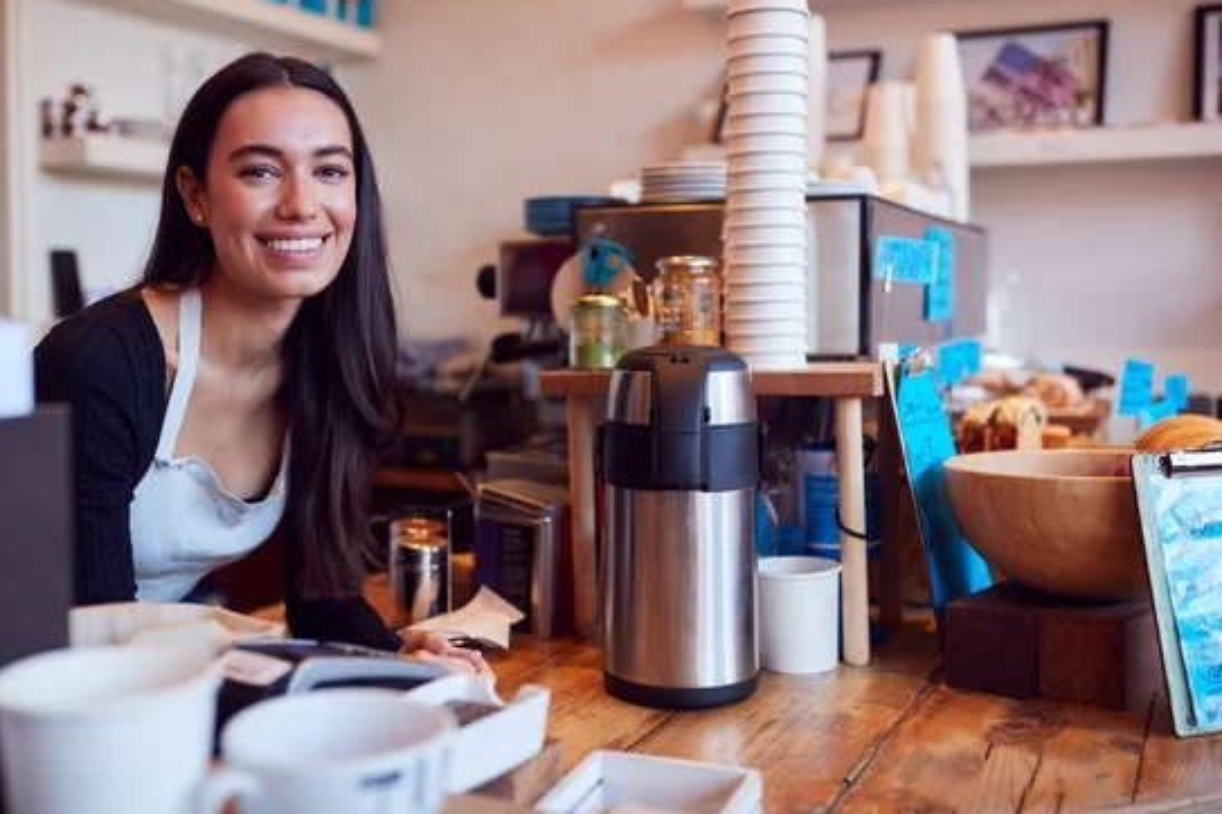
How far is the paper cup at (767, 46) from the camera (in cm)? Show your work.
Edges: (727, 48), (807, 44)
Actual size ≈ 9.2 cm
Apparent size = √((807 − 727)² + (48 − 44)²) = 80 px
Focal length ≈ 1290 px
Distance from the camera = focal length × actual size / apparent size = 1290 × 9.2 / 80 = 148.3 cm
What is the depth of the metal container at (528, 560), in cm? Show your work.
Edges: (523, 480), (523, 633)
Actual size ≈ 19.3 cm
Apparent size = 633 − 480 = 153 px
Distance from the camera = focal length × actual size / apparent size = 1290 × 19.3 / 153 = 162.7 cm
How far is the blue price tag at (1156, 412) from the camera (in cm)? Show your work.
Edges: (1139, 425), (1179, 407)
Actual size ≈ 7.1 cm
Apparent size = √((1179 − 1139)² + (425 − 407)²) = 44 px
Distance from the camera = focal length × actual size / apparent size = 1290 × 7.1 / 44 = 208.2 cm
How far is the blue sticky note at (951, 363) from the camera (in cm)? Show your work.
Edges: (950, 340), (950, 387)
Actual size ≈ 6.6 cm
Apparent size = 387 − 340 = 47 px
Distance from the camera = focal length × actual size / apparent size = 1290 × 6.6 / 47 = 181.1 cm
